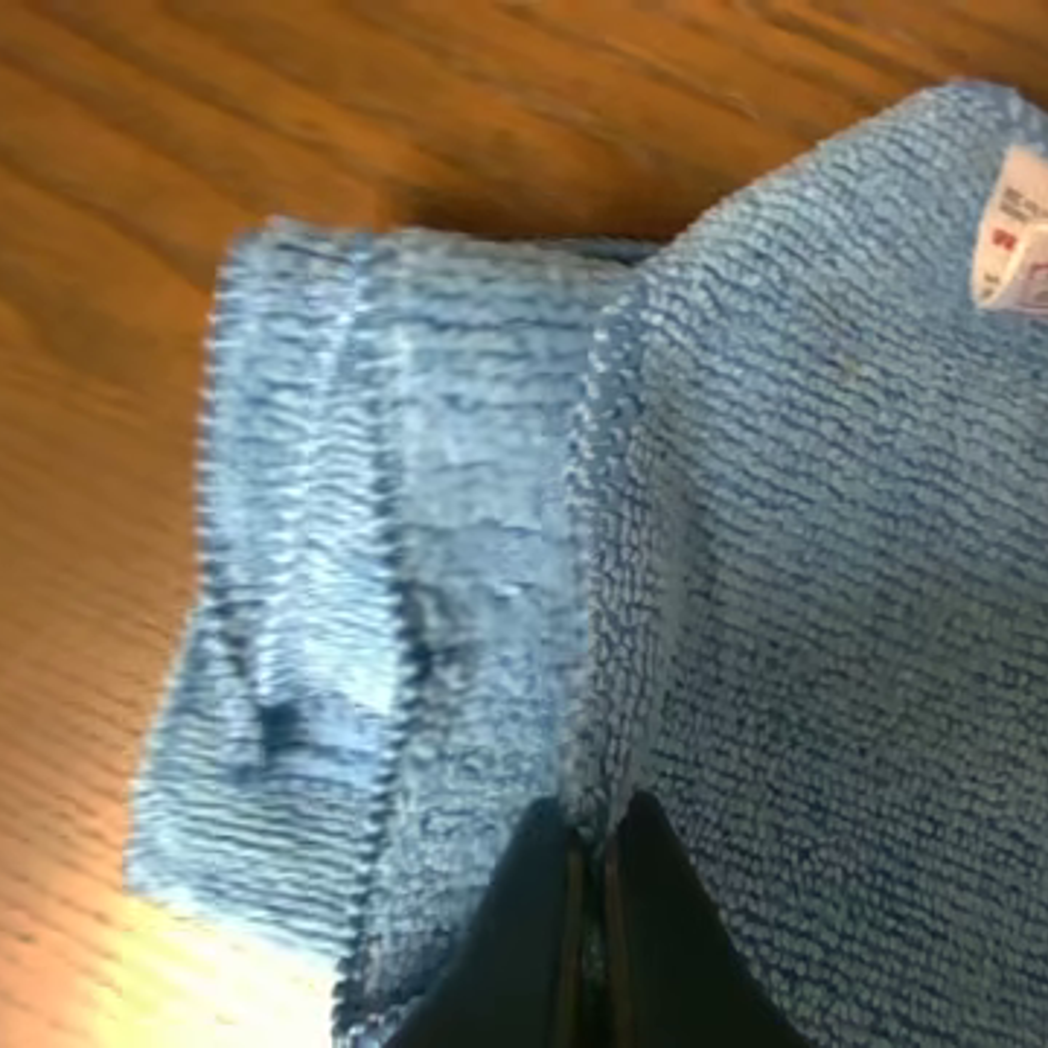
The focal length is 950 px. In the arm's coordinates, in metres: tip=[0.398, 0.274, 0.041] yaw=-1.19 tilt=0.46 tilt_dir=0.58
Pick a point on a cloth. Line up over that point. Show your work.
Cloth: pixel (909, 583)
Going straight down, the gripper lands at: (613, 755)
Error right in the picture ≈ 0.040 m
Error up in the picture ≈ 0.028 m
Picture right, in the arm's axes = (cos(yaw), sin(yaw)) = (cos(-1.19), sin(-1.19)) = (0.372, -0.928)
Picture up, in the arm's axes = (-sin(yaw), cos(yaw)) = (0.928, 0.372)
Move = error right × picture right + error up × picture up = 0.040 × (0.372, -0.928) + 0.028 × (0.928, 0.372) = (0.041, -0.027) m
Goal = tip + move = (0.398, 0.274) + (0.041, -0.027) = (0.439, 0.247) m
Length of the move = √(0.041² + (-0.027)²) = 0.049 m
Lined up already (within 0.02 m)? 0.049 ≥ 0.02, so no
